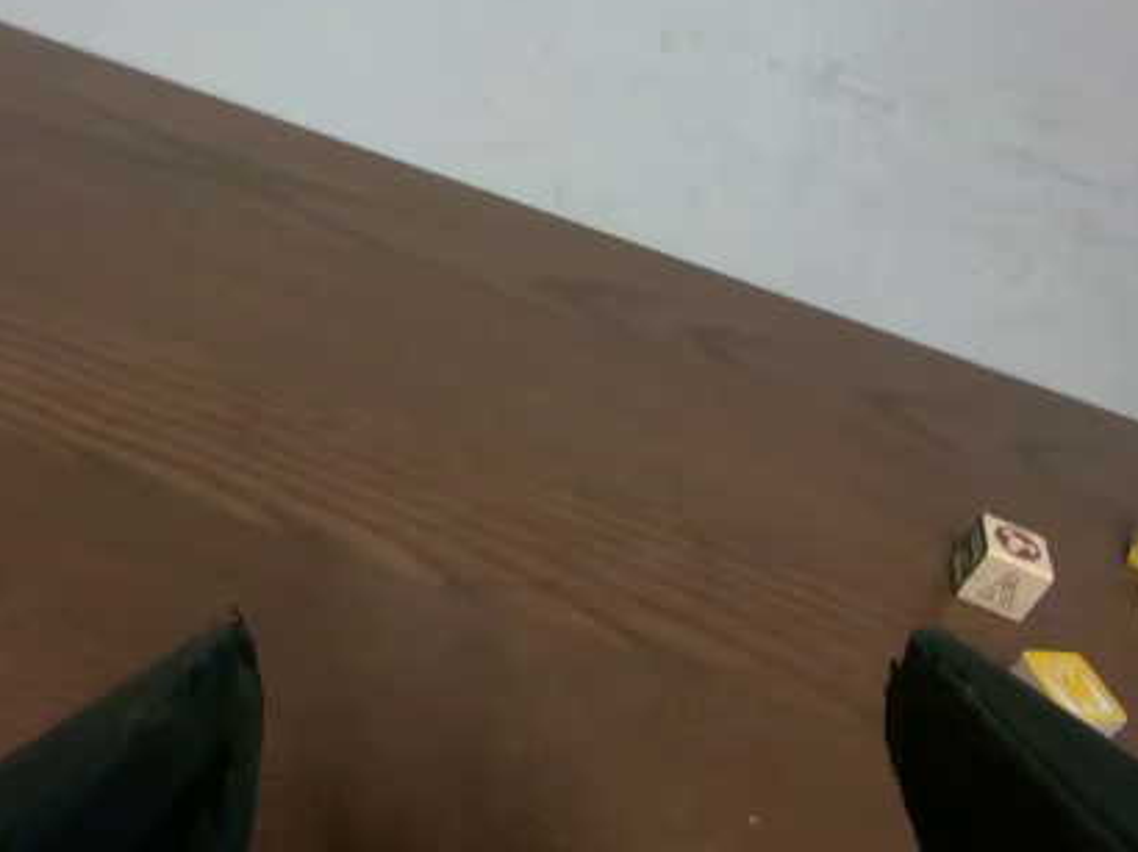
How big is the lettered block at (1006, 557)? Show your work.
True size ~ 3.7 cm
Endpoints: (986, 606), (1019, 529)
Size in the image = sqrt((1019 - 986)**2 + (606 - 529)**2) = 84 px
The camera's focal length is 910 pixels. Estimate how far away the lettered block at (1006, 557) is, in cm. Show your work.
Distance = focal length * true size / size in the image = 910 * 3.7 / 84 = 40.1 cm
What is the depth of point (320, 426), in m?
0.37
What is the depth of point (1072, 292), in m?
0.58
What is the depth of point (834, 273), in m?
0.60
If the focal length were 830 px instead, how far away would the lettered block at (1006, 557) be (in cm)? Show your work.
Distance = focal length * true size / size in the image = 830 * 3.7 / 84 = 36.6 cm
